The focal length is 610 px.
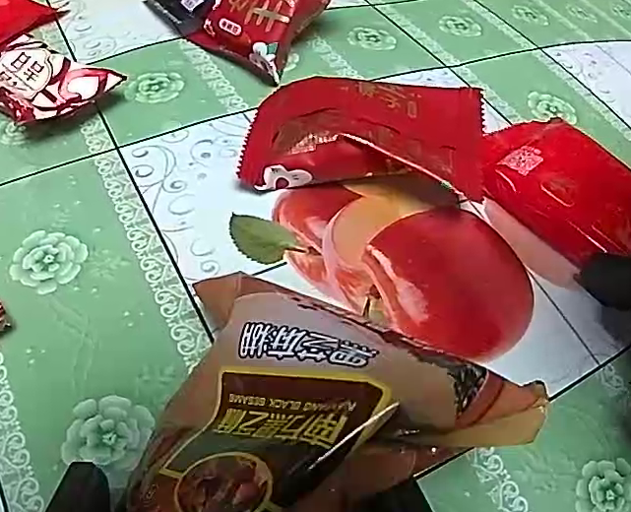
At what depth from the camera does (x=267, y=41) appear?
0.21 meters

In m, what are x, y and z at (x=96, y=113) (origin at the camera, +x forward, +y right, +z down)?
(0.203, -0.076, -0.052)

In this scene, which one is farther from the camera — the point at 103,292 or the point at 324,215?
the point at 324,215

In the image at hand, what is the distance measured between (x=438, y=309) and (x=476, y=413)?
65 millimetres

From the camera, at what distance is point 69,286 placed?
0.502ft

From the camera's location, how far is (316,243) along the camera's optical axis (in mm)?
172

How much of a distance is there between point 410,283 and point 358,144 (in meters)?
0.04

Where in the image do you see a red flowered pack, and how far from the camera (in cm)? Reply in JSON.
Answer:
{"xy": [266, 2], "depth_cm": 21.5}

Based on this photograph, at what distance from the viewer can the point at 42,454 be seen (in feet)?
0.40

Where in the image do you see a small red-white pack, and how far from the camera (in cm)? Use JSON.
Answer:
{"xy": [33, 77], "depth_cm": 19.4}

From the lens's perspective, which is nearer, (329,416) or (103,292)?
(329,416)

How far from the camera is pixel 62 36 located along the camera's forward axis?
0.777ft

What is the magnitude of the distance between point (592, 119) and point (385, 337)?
186 millimetres

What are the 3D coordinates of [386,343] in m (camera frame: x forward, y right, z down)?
(0.100, 0.012, 0.014)

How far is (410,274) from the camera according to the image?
6.64 inches

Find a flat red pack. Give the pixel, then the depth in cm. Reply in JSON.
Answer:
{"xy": [364, 130], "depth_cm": 17.5}

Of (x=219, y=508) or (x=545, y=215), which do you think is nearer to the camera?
(x=219, y=508)

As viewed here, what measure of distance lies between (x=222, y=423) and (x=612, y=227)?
0.441ft

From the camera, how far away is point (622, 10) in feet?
1.09

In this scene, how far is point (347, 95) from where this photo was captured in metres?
0.18
